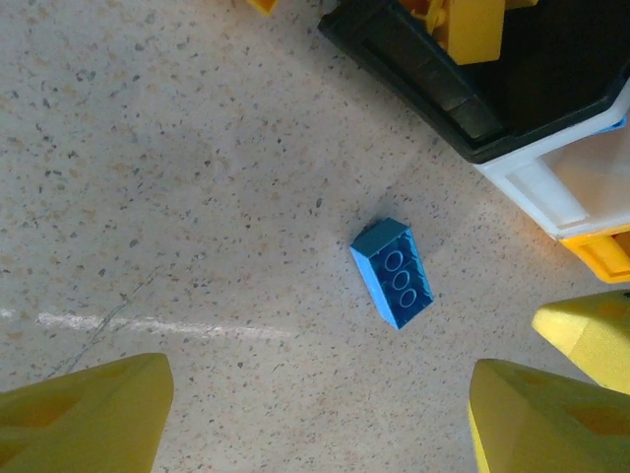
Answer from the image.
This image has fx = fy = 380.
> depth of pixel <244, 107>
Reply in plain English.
Pixel <244, 107> is at a depth of 175 millimeters.
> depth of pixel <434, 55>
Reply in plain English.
Pixel <434, 55> is at a depth of 162 millimeters.
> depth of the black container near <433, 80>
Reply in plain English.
The black container near <433, 80> is at a depth of 173 millimeters.
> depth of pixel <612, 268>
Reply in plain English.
Pixel <612, 268> is at a depth of 328 millimeters.
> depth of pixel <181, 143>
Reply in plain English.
Pixel <181, 143> is at a depth of 168 millimeters.
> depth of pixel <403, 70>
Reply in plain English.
Pixel <403, 70> is at a depth of 168 millimeters.
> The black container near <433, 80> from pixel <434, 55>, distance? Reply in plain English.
The segment joining the black container near <433, 80> and pixel <434, 55> has a length of 13 millimeters.
